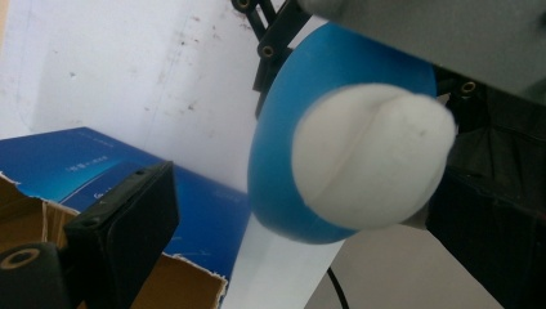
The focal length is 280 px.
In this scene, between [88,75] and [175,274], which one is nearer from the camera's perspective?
[175,274]

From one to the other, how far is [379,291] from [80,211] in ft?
4.062

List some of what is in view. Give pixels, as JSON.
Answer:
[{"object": "blue shoulder", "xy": [277, 160]}]

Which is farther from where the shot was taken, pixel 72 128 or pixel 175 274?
pixel 72 128

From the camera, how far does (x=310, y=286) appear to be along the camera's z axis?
402mm

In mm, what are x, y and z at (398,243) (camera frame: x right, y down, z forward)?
(502, 355, 1099)

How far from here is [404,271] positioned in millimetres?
1128

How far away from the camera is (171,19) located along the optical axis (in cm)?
32.6

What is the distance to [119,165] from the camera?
0.999ft

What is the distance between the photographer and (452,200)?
0.083 m

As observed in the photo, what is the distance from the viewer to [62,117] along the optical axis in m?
0.364

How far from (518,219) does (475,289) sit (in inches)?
56.21

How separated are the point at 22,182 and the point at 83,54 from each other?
194 millimetres

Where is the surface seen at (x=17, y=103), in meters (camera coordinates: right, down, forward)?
(-0.334, -0.067, 0.363)

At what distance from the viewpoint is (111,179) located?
0.274m

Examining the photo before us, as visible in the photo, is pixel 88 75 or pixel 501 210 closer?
pixel 501 210

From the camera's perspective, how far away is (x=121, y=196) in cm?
7.6

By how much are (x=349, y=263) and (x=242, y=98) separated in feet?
3.312
